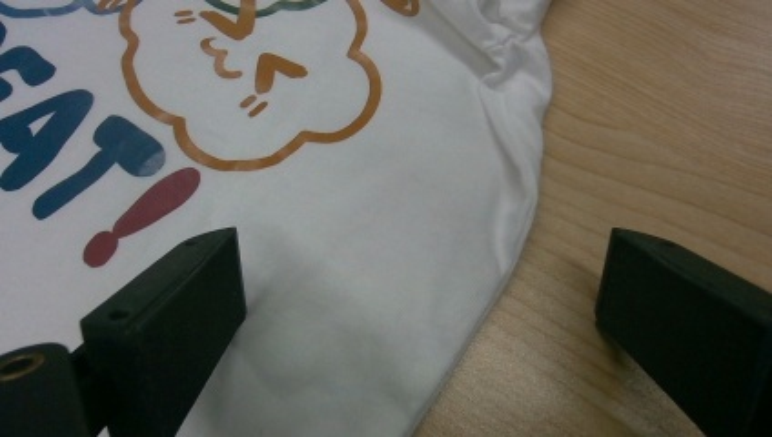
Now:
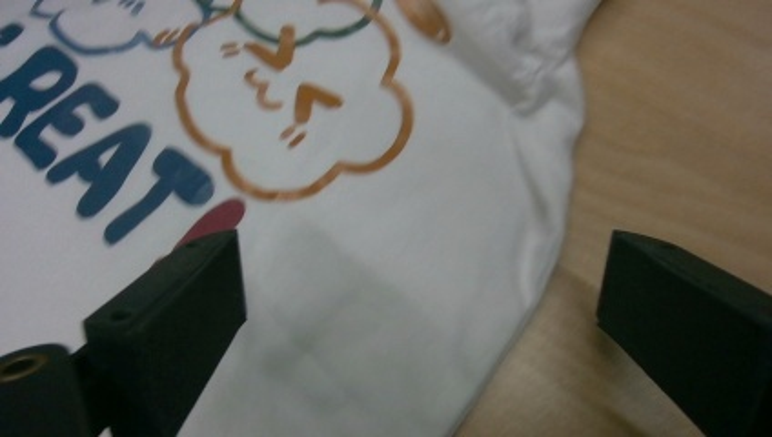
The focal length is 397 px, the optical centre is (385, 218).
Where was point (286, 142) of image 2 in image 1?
[246, 112]
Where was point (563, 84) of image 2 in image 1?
[531, 55]
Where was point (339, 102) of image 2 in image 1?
[303, 72]
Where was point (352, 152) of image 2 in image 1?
[317, 120]
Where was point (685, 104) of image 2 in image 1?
[646, 78]
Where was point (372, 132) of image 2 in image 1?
[338, 101]
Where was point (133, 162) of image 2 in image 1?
[71, 132]
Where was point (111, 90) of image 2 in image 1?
[47, 54]
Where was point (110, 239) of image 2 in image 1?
[40, 212]
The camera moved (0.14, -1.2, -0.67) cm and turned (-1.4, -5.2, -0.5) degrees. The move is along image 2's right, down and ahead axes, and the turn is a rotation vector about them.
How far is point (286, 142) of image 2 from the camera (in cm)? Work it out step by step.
Match in image 1: (246, 112)
Lens distortion: small
Without the rotation = (246, 112) rotated by (1.4, 5.2, 0.5) degrees = (285, 104)
Disparity in y = 104 − 142 = -38 px
Pixels from centre = 104 − 218 = -114 px
Depth = (focal length × move down − pixels from centre × move ahead) / disparity = (397 × (-1.2) − (-114) × (-0.67)) / (-38) = (-476.4 − 76.38) / (-38) = -552.78 / (-38) = 14.5 cm
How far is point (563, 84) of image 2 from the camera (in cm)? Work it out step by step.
Match in image 1: (531, 55)
Lens distortion: small
Without the rotation = (531, 55) rotated by (1.4, 5.2, 0.5) degrees = (577, 38)
Disparity in y = 38 − 84 = -46 px
Pixels from centre = 38 − 218 = -180 px
Depth = (focal length × move down − pixels from centre × move ahead) / disparity = (397 × (-1.2) − (-180) × (-0.67)) / (-46) = (-476.4 − 120.6) / (-46) = -597 / (-46) = 13.0 cm
